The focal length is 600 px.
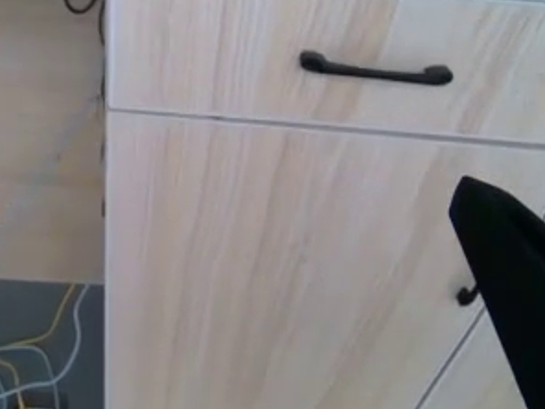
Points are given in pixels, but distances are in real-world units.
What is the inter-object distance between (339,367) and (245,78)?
1.551 feet

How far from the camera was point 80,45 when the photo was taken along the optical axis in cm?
102.1

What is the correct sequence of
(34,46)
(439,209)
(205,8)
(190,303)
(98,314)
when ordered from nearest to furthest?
(205,8) < (439,209) < (190,303) < (34,46) < (98,314)

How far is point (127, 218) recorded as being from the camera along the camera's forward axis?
2.117 ft

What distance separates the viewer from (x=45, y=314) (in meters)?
1.317

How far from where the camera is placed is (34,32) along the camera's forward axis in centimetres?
99.7

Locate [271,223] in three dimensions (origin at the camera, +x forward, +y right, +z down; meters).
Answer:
(0.669, -0.002, 0.021)

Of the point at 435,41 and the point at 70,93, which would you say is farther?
the point at 70,93

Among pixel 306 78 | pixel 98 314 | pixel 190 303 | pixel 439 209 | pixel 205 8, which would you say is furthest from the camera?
pixel 98 314

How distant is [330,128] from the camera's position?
0.593 metres

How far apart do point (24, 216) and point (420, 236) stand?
885mm

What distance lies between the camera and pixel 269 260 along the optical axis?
0.707 m

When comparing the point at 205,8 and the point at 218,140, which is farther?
the point at 218,140

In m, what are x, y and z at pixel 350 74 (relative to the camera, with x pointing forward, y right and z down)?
(0.538, 0.064, -0.110)

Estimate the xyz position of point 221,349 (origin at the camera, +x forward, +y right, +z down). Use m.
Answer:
(0.815, -0.068, 0.193)

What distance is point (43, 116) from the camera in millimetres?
1103

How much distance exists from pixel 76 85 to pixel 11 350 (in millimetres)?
593

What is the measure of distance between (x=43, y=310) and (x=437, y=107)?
1.039 m

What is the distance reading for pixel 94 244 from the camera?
4.350 feet

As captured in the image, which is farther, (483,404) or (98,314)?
(98,314)

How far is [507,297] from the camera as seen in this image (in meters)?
0.119

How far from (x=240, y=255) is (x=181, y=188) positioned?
11.8 centimetres

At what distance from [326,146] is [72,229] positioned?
0.847 meters
